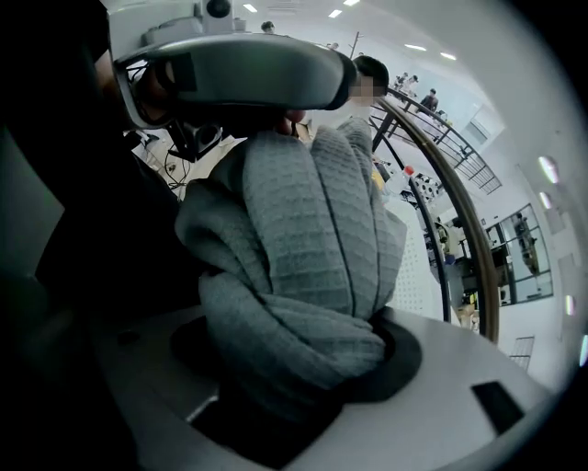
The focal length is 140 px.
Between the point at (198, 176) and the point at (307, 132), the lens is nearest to the point at (307, 132).
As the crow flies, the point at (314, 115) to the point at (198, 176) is 151.8 cm.
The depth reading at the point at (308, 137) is 80.3 cm.
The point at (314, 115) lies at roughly 69.0 cm from the camera.
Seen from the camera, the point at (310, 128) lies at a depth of 77.0 cm.
